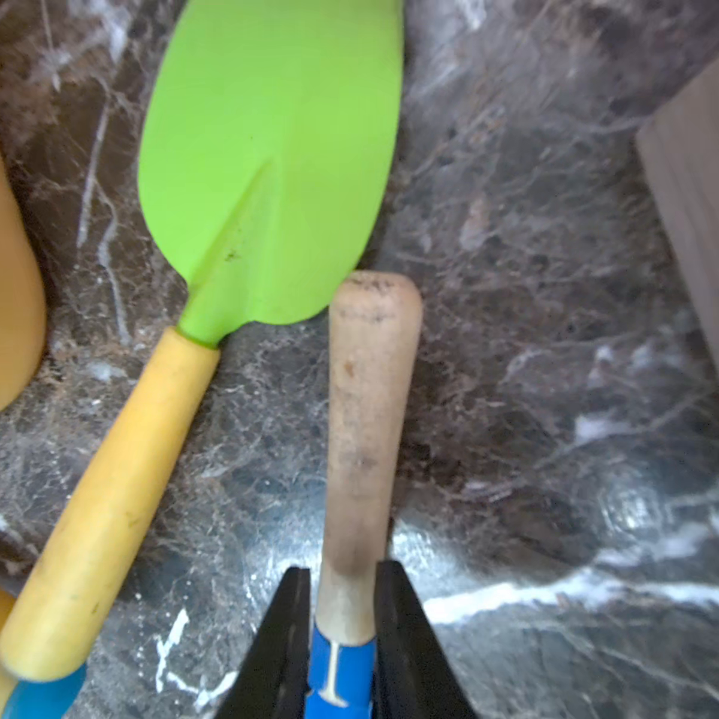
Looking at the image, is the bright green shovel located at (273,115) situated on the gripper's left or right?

left

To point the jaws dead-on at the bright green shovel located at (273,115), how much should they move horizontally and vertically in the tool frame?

0.017 m to the left and 0.094 m up

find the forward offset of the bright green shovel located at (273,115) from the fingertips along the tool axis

0.059 m

